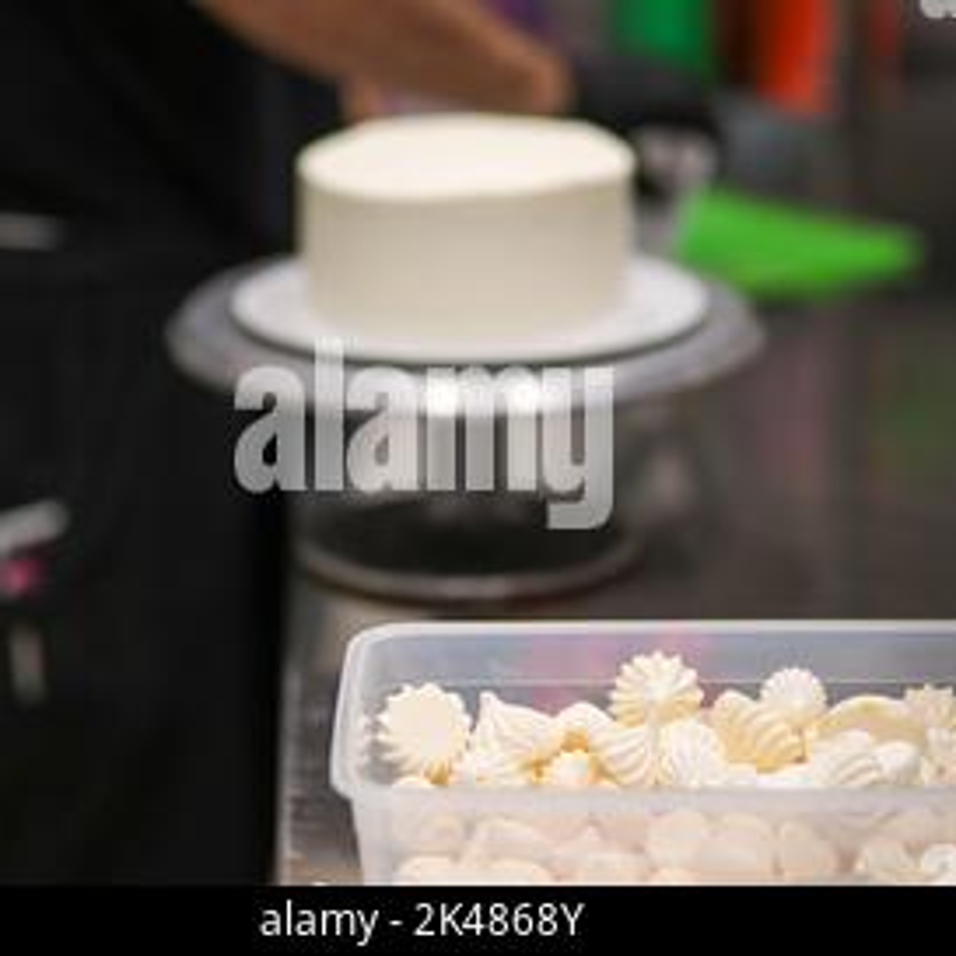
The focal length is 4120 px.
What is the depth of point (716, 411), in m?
2.526
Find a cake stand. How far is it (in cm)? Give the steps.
Pixel: (470, 520)
Edges: (176, 358), (681, 442)
Size in the image = √((681 - 176)² + (442 - 358)²) = 512 px
Real size ≈ 26.7 cm
Depth = focal length · real size / size in the image = 4120 · 26.7 / 512 = 214.9 cm
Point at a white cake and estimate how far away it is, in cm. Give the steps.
Pixel: (467, 229)
Edges: (302, 232), (632, 222)
Size in the image = √((632 - 302)² + (232 - 222)²) = 330 px
Real size ≈ 17.4 cm
Depth = focal length · real size / size in the image = 4120 · 17.4 / 330 = 217.2 cm
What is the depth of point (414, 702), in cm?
167.9
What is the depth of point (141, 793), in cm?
249.7
